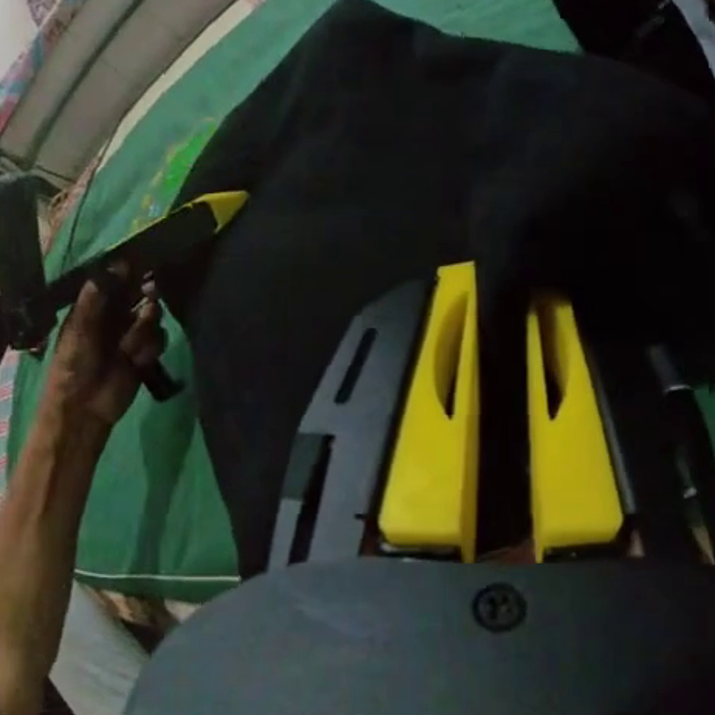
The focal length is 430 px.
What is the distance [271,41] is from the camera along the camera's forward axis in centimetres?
53.6

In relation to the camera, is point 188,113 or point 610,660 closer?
point 610,660

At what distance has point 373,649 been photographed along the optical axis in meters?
0.049

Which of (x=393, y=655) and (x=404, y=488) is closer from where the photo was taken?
(x=393, y=655)

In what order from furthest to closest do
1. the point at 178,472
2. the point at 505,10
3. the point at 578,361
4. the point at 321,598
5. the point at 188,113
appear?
the point at 188,113, the point at 178,472, the point at 505,10, the point at 578,361, the point at 321,598

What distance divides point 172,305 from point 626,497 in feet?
1.166

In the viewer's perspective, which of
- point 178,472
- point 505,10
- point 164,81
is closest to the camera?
point 505,10

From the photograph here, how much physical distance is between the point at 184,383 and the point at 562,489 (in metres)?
0.400

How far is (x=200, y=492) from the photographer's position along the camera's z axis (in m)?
0.373

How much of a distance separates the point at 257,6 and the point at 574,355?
33.48 inches

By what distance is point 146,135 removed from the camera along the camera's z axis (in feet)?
2.491

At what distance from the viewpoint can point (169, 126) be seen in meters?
0.687

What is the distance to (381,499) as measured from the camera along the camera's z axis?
0.238 feet

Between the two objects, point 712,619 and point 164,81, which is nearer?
point 712,619

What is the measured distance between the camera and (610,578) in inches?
1.79

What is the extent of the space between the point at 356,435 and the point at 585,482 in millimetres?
41

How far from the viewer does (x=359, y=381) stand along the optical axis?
0.090 m

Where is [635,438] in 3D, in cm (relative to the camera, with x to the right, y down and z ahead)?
(4.6, 1.6, 6.4)

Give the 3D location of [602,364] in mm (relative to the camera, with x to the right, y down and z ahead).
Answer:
(48, 3, 77)

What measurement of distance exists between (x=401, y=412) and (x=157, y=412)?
422 mm

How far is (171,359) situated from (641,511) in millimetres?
451

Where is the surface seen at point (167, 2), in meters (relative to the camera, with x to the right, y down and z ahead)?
(-0.714, -1.039, 1.079)

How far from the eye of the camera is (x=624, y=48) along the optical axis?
0.170 meters
